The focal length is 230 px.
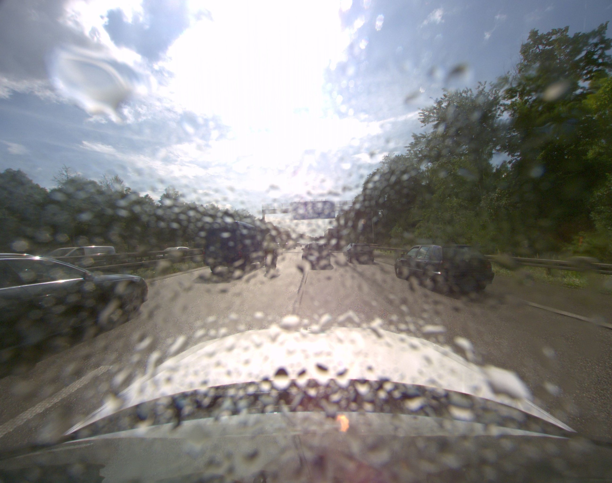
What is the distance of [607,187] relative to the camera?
10.5m

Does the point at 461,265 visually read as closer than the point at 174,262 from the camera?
Yes

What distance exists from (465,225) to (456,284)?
17119 mm

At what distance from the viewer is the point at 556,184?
1404 cm

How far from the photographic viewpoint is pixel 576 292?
6339 mm

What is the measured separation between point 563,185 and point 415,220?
1785 centimetres

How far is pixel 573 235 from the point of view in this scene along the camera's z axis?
1021 cm

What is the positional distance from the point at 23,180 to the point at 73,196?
16.6 metres

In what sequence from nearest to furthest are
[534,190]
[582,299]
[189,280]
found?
[582,299], [189,280], [534,190]

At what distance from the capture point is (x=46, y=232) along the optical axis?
176ft

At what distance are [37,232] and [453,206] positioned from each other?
91560 mm

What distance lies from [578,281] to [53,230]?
77455 mm

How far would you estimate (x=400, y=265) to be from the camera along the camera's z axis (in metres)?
9.39

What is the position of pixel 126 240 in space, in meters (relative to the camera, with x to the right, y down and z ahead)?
(-53.30, 0.16, 66.49)

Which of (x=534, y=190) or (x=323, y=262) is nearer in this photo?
(x=323, y=262)

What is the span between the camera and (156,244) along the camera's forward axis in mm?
63803

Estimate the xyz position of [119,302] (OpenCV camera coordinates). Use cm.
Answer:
(-376, 122, 452)

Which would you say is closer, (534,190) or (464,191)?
(534,190)

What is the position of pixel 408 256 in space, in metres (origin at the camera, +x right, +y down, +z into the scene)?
(3.70, 0.62, 8.61)

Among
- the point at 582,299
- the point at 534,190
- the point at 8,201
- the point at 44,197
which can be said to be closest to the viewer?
the point at 582,299

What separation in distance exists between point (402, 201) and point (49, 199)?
72.7 m

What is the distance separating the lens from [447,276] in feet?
20.3

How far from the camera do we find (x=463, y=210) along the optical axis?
23.0 metres
